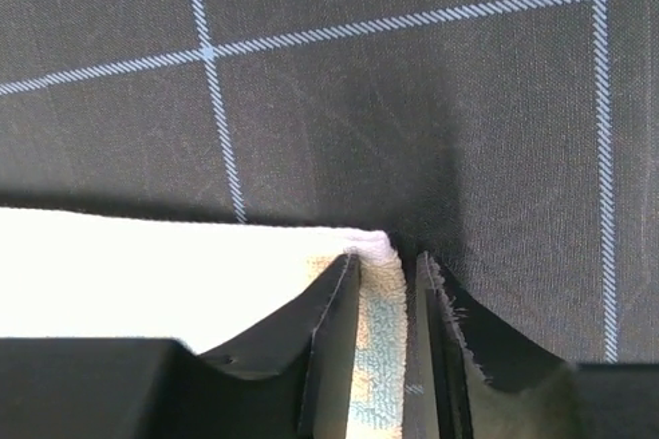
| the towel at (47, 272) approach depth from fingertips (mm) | 10 |
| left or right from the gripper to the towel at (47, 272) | left |
